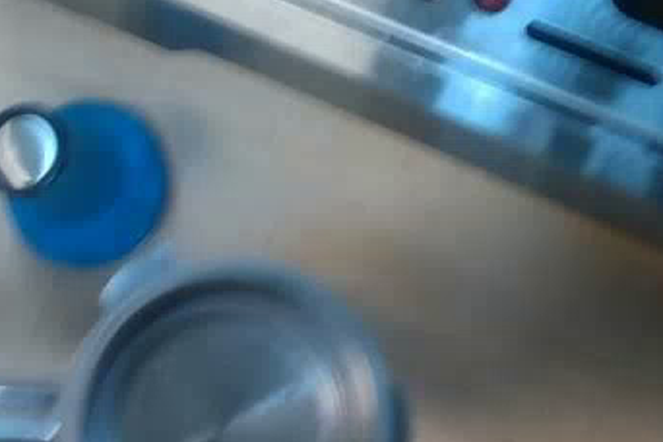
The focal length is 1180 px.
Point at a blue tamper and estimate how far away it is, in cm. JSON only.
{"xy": [78, 169], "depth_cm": 31.6}
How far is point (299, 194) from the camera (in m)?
0.36
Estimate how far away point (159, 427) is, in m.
0.24
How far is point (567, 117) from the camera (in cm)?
30.3
